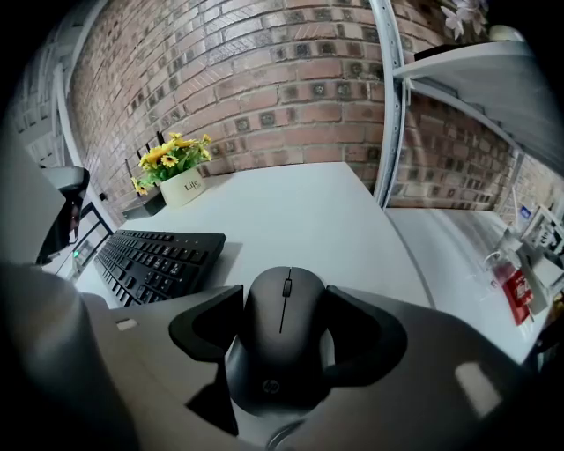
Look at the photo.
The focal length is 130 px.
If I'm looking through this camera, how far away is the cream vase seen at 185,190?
I'd say 0.296 m.
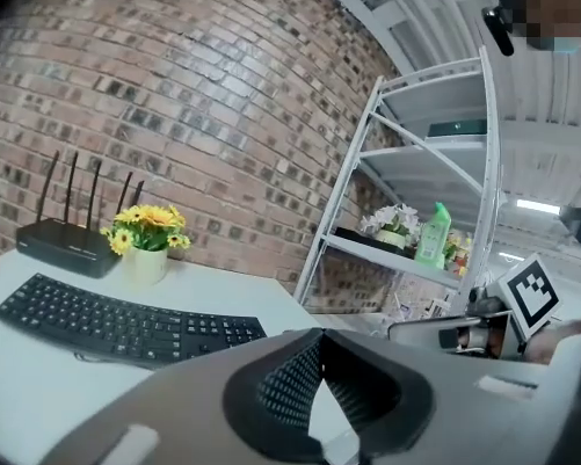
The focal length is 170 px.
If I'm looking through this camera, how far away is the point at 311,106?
I'd say 0.666 m.
